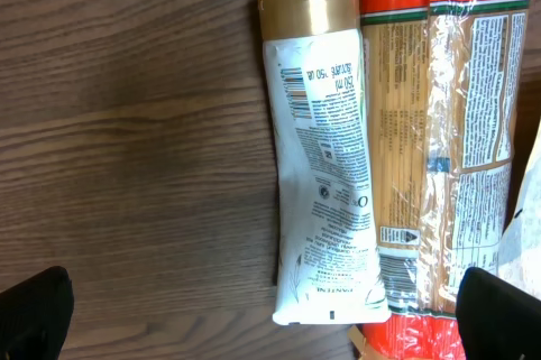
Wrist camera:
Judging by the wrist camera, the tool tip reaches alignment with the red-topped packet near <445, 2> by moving up.
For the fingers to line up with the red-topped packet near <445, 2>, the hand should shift 8.5 centimeters to the right.
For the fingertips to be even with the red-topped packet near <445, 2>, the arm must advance 10.8 centimeters.
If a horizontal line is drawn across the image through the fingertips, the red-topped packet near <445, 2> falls above it.
